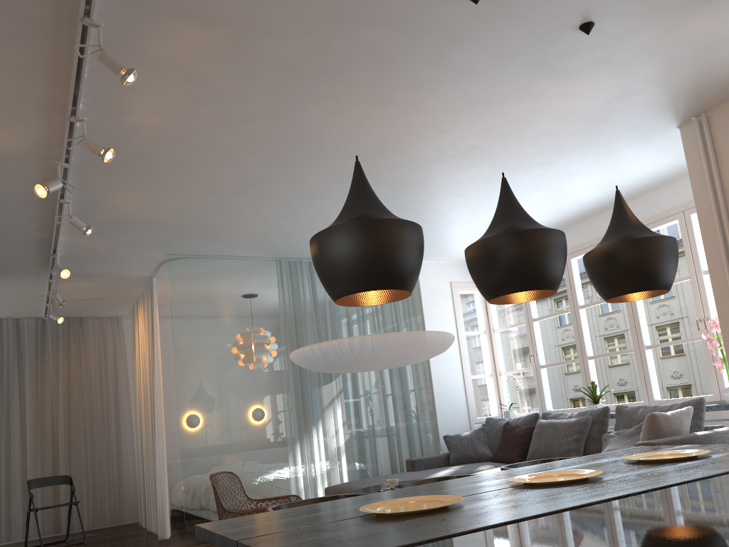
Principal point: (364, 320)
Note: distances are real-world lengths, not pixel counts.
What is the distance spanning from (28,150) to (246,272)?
2.85 metres

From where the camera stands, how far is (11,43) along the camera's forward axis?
276 centimetres

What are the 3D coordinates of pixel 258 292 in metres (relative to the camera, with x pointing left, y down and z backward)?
(1.09, -0.29, -6.44)

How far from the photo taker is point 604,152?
4769 mm

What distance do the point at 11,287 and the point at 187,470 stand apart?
2.83 meters

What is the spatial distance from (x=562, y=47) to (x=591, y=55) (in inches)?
8.8

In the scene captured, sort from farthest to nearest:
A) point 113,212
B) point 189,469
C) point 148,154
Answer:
point 189,469 → point 113,212 → point 148,154

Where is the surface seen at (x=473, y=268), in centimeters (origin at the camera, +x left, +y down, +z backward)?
(-44, -21, -255)

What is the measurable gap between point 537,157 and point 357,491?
2863 mm

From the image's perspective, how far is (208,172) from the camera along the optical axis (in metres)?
4.32

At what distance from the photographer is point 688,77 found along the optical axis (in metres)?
3.77

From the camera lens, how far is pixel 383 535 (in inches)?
66.6

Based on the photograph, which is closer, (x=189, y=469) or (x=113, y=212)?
(x=113, y=212)

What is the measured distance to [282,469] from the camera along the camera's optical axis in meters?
6.20

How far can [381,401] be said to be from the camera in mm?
6868

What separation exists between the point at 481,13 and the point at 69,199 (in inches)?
124

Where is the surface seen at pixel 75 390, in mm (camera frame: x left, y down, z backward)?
(3763, 907, -8186)

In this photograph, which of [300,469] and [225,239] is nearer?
[225,239]

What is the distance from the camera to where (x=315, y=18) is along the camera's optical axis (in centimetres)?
283

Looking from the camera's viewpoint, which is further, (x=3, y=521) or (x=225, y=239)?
(x=3, y=521)

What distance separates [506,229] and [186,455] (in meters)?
4.31

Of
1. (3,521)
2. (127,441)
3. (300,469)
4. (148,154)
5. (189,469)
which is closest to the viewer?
(148,154)

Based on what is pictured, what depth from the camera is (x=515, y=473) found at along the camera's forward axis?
113 inches
